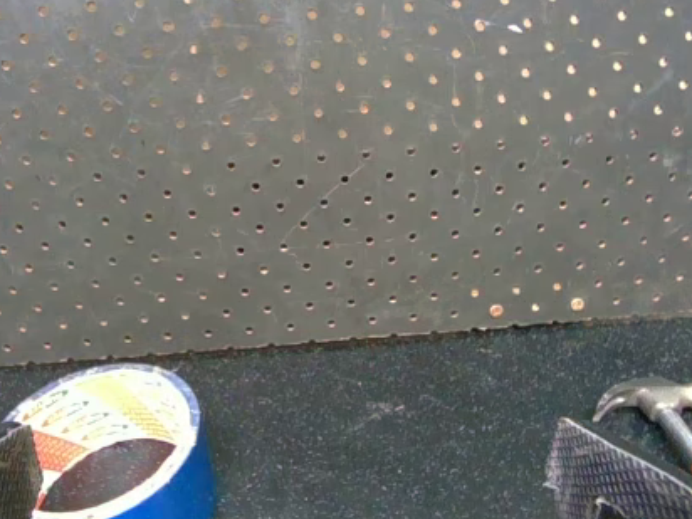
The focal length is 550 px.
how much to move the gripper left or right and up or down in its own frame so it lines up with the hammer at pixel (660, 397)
18.2 centimeters to the right, 11.8 centimeters down
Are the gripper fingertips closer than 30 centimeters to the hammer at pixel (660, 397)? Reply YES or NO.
YES
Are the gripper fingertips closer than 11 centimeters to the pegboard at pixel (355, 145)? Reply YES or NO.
NO
